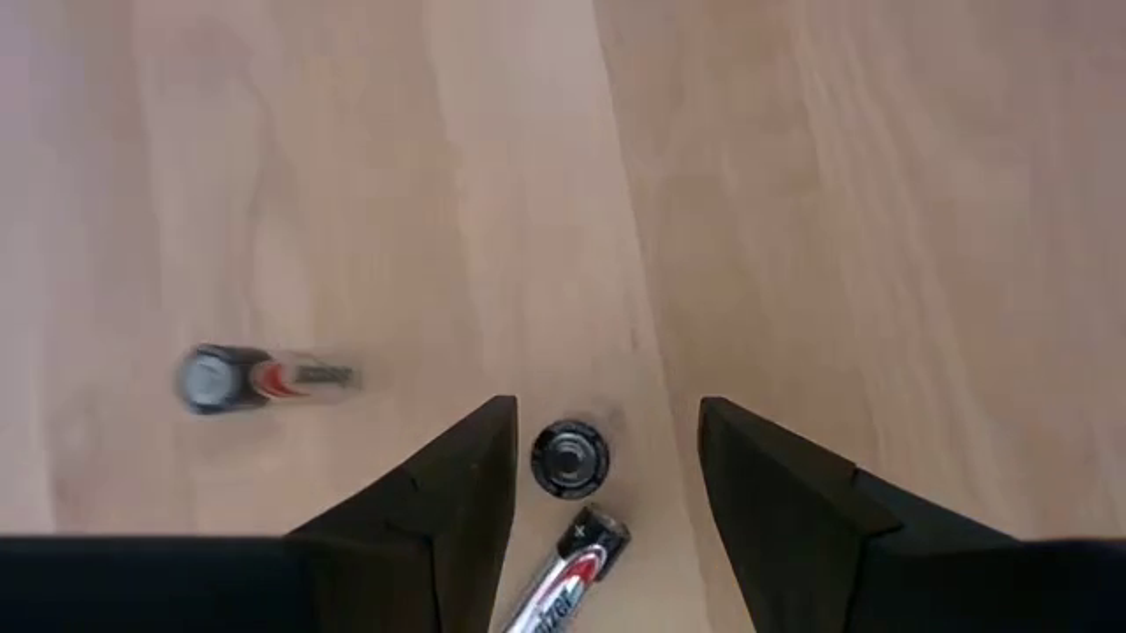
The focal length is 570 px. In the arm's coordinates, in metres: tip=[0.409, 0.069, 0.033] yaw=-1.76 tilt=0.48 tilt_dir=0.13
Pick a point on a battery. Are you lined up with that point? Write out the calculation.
Battery: at (592, 544)
Spot straight below the gripper: (632, 411)
Offset right in the image ≈ -0.009 m
Offset up in the image ≈ -0.031 m
Image right, in the arm's axes = (cos(yaw), sin(yaw)) = (cos(-1.76), sin(-1.76)) = (-0.188, -0.982)
Image up, in the arm's axes = (-sin(yaw), cos(yaw)) = (0.982, -0.188)
Move = offset right * image right + offset up * image up = -0.009 * (-0.188, -0.982) + (-0.031) * (0.982, -0.188) = (-0.029, 0.015) m
New position = tip + move = (0.409, 0.069) + (-0.029, 0.015) = (0.380, 0.084) m
Distance to move = sqrt((-0.029)^2 + 0.015^2) = 0.033 m
Lined up (within 0.02 m)? 0.033 >= 0.02, so no
